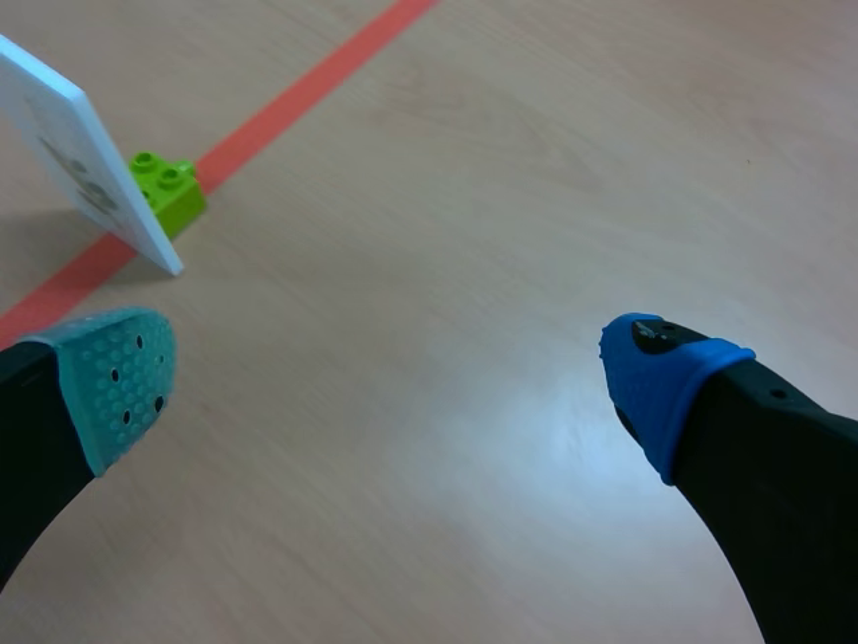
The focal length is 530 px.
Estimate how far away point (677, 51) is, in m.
0.327
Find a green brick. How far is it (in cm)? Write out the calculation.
Position in the image: (174, 195)
Endpoints: (153, 153), (191, 220)
Span in the image = √((191 - 153)² + (220 - 153)²) = 77 px
Actual span ≈ 3.4 cm
Distance from the camera = focal length × actual span / span in the image = 530 × 3.4 / 77 = 23.4 cm
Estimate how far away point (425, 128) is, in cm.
28.8
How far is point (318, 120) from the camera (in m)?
0.286
